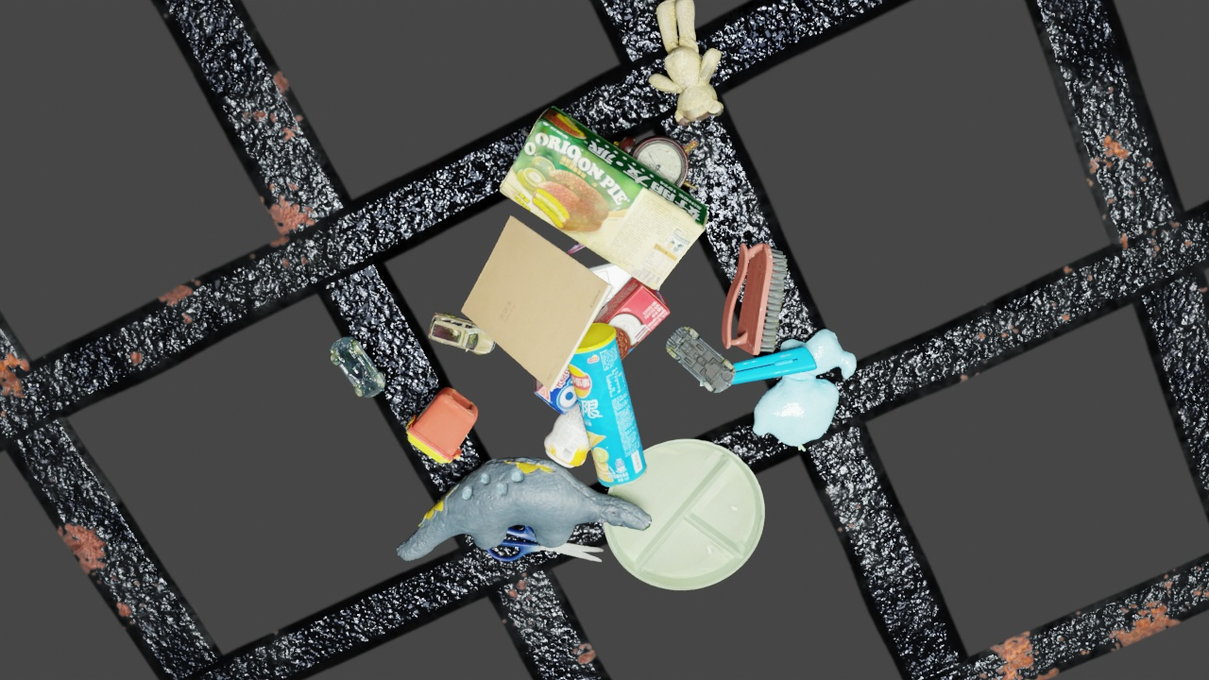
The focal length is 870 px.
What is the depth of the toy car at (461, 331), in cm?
117.3
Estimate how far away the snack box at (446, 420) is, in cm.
117.2
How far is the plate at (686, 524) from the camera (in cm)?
123.7
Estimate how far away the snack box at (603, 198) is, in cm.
108.2
